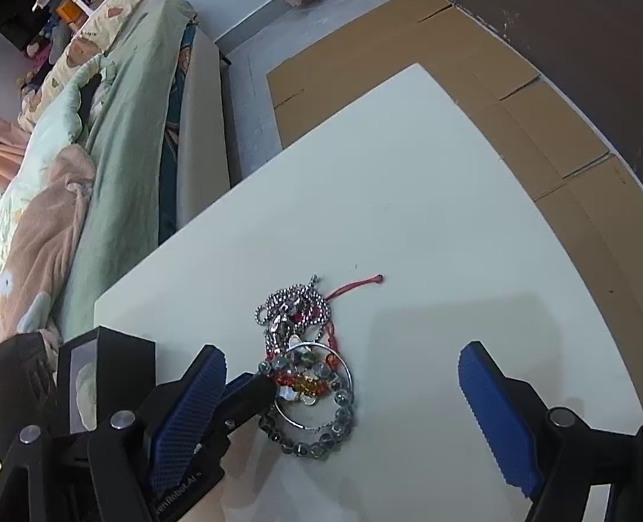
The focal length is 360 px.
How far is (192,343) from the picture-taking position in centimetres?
26.9

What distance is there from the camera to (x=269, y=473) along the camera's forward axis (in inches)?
7.71

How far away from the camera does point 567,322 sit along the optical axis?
135 mm

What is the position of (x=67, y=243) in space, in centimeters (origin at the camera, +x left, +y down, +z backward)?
(43.8, -2.6, -50.4)

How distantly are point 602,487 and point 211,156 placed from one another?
0.957m

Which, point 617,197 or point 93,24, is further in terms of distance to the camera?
point 93,24

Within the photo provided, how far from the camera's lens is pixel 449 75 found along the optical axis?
78.0cm

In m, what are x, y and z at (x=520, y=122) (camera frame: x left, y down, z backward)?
(-0.423, -0.294, -0.640)

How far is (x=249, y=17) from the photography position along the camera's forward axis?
1378 millimetres

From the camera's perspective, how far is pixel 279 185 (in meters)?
0.273

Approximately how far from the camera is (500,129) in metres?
0.663

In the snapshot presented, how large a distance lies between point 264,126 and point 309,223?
3.177 ft

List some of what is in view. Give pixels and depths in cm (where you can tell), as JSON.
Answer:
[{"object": "bead bracelet", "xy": [318, 439]}, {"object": "bed", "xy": [108, 177], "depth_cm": 55.4}]

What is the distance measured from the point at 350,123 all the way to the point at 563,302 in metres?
0.192

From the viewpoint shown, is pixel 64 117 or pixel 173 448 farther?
pixel 64 117

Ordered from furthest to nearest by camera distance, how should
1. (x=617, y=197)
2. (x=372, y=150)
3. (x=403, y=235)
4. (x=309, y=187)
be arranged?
(x=617, y=197)
(x=309, y=187)
(x=372, y=150)
(x=403, y=235)

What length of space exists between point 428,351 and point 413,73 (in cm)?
19.8

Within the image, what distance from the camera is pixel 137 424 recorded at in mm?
72
